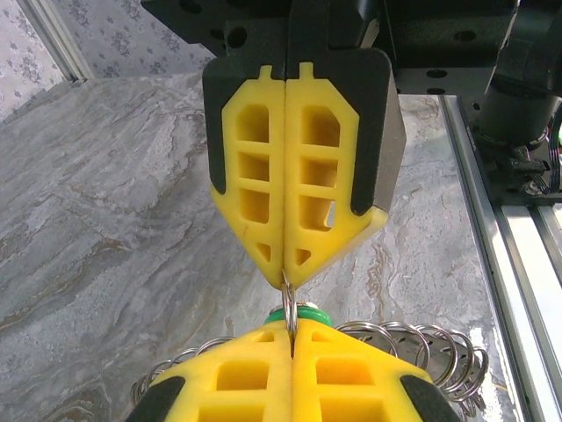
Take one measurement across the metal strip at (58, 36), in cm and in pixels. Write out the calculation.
Real span ≈ 5.5 cm
Endpoints: (45, 45), (68, 30)
Apparent span = √((68 − 45)² + (45 − 30)²) = 27 px
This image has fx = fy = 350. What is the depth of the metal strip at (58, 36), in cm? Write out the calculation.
Distance = focal length × real span ÷ apparent span = 350 × 5.5 ÷ 27 = 71.3 cm
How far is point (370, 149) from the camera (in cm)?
8.4
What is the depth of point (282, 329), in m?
0.084
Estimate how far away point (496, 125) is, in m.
0.347
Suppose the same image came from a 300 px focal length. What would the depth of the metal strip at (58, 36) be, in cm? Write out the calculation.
Distance = focal length × real span ÷ apparent span = 300 × 5.5 ÷ 27 = 61.1 cm
